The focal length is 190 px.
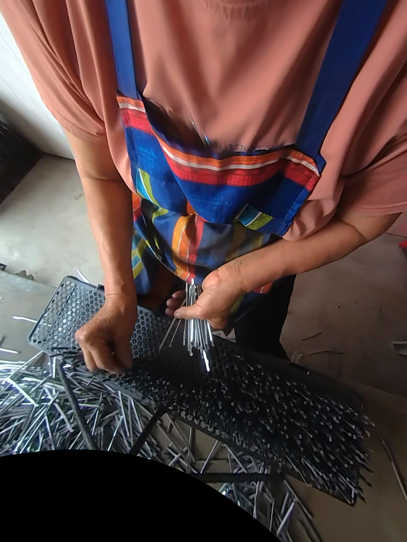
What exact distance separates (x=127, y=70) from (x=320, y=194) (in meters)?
0.193

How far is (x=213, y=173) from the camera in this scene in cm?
15.6

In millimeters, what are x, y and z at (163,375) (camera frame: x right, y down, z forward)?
(-71, 187, 333)

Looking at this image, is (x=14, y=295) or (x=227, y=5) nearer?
(x=227, y=5)

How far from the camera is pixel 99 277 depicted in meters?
1.075

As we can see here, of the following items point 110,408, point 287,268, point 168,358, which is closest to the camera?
point 287,268

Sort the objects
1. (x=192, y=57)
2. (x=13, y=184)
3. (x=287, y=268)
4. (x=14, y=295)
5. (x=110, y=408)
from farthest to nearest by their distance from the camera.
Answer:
(x=13, y=184) → (x=14, y=295) → (x=110, y=408) → (x=287, y=268) → (x=192, y=57)

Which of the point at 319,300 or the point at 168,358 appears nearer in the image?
the point at 168,358

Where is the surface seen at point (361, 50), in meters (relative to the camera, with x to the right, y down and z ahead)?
(0.088, -0.123, 0.104)

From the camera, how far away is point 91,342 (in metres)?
0.249

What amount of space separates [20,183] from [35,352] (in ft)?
4.441

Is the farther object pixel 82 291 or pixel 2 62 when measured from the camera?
pixel 2 62

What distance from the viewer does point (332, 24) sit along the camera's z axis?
10.1 cm

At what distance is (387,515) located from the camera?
327 millimetres

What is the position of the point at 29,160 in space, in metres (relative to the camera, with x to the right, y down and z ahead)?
(-1.129, -0.719, 1.211)

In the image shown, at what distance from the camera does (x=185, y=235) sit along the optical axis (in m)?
0.290

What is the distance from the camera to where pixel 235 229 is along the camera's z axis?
274 mm

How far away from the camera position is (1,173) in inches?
44.84

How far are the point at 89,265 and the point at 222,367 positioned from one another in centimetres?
100.9

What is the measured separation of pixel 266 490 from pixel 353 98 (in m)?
0.553

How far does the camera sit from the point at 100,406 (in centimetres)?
38.5

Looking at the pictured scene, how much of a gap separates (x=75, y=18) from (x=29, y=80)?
1.224m

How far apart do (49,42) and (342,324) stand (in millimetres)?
1126
